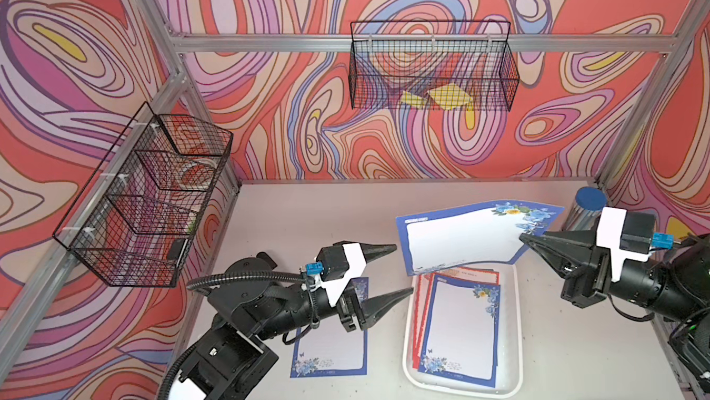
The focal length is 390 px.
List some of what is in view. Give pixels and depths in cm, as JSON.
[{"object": "aluminium frame rail", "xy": [180, 42], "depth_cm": 89.0}, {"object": "yellow sticky note", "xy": [448, 96], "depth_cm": 92.6}]
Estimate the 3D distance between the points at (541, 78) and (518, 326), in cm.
63.8
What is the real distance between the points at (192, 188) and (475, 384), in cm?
74.1
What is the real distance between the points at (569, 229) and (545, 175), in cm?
33.5
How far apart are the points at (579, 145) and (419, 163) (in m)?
0.493
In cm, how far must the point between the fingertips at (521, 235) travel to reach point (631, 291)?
13.2
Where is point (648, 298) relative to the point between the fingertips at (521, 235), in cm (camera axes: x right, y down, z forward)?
13.5, 7.0, -3.5
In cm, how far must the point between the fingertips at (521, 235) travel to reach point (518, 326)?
44.5
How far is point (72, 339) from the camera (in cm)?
65.7
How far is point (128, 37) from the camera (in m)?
0.791
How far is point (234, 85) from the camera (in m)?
1.011
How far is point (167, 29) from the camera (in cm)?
86.9
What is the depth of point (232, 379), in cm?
43.5
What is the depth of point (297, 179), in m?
1.257
